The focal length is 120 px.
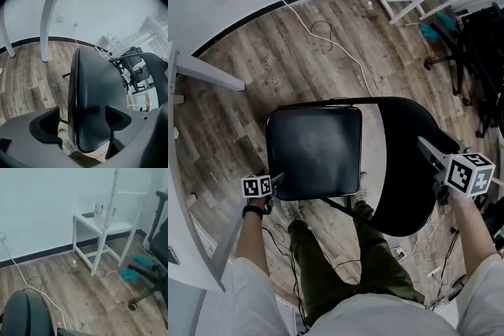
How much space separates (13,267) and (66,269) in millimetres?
555

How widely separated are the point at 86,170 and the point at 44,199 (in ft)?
1.468

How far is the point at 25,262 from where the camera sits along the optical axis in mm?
1160

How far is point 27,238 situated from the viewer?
105.5 centimetres

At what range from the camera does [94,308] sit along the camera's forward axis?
93.8cm

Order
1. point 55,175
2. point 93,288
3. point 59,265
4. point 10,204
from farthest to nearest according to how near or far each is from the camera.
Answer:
point 59,265
point 93,288
point 55,175
point 10,204

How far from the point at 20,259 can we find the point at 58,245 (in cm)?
45.3

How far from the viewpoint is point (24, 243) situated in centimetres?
105.7

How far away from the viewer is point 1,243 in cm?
90.7

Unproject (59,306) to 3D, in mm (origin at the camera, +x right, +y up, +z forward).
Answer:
(-158, -423, 874)

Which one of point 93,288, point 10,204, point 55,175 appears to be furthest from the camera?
point 93,288

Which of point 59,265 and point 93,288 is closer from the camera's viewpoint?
point 93,288

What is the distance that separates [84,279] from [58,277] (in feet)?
0.794

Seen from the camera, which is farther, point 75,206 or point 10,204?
point 75,206

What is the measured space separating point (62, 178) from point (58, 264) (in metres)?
0.791

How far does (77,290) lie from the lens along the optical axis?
1033 mm

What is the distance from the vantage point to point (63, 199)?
1061 mm

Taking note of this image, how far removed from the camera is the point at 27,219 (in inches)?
37.48

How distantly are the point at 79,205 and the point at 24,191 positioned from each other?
54.5 centimetres

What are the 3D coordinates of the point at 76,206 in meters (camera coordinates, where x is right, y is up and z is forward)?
(-0.050, 0.431, 1.179)

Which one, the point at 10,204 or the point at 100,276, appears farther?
the point at 100,276

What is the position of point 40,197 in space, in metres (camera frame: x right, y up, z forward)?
(-0.312, 0.464, 0.923)

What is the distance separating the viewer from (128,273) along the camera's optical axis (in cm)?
127.2
